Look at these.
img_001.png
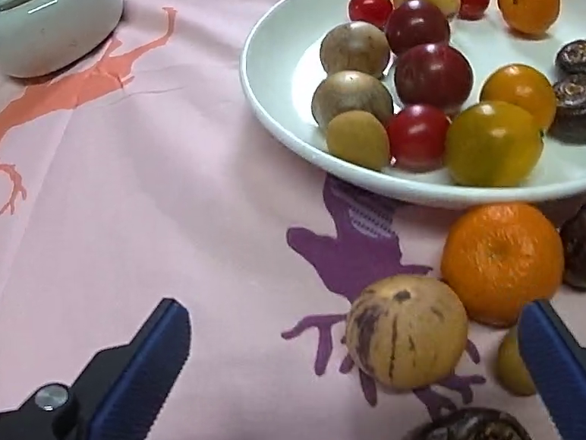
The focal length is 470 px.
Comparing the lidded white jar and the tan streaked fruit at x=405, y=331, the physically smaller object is the tan streaked fruit.
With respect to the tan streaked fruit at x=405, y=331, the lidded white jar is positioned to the left in the frame.
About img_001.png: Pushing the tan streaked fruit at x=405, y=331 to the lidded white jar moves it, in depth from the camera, farther
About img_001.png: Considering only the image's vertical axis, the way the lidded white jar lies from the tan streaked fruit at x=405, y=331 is up.
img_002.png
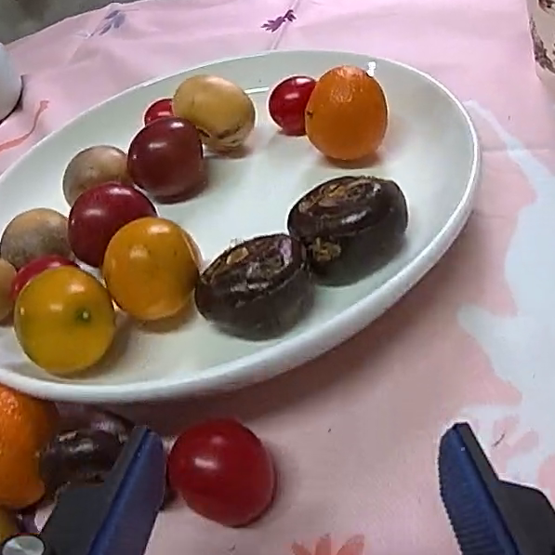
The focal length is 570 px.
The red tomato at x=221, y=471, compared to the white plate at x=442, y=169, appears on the left side in the image.
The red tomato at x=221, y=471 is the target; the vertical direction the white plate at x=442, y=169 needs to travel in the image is down.
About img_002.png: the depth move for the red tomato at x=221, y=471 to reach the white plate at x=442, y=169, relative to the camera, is farther
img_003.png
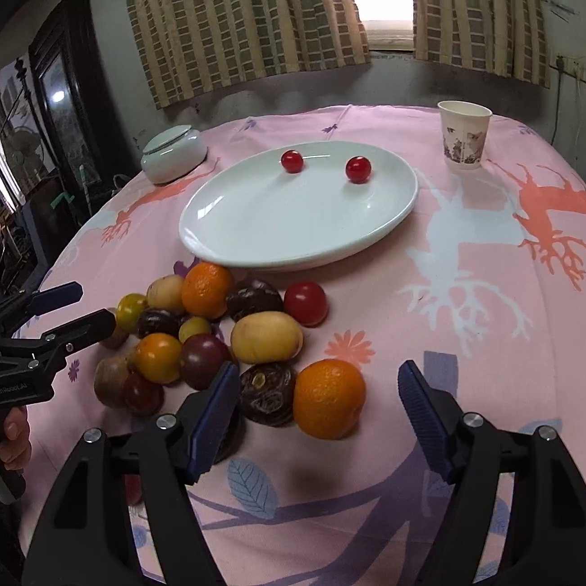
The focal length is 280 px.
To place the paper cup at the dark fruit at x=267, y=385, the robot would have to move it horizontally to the left in the image.
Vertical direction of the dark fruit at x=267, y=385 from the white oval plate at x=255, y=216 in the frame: down
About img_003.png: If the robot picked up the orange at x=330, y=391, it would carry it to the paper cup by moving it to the right in the frame.
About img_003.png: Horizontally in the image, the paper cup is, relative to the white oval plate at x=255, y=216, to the right.
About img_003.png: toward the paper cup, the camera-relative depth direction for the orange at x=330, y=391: farther
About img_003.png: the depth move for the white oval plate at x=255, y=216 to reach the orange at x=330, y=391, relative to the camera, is closer
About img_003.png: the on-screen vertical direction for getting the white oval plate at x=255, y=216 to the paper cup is up
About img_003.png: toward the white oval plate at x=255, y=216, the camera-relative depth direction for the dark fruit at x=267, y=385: farther
